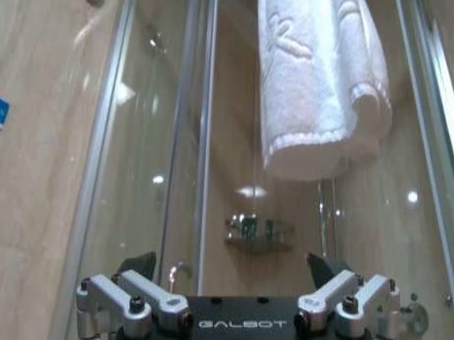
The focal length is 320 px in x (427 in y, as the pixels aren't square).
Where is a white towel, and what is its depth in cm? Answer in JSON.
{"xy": [324, 80], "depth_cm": 52.5}
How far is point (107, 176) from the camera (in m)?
0.924
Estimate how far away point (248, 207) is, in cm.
151.0
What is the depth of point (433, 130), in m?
0.727
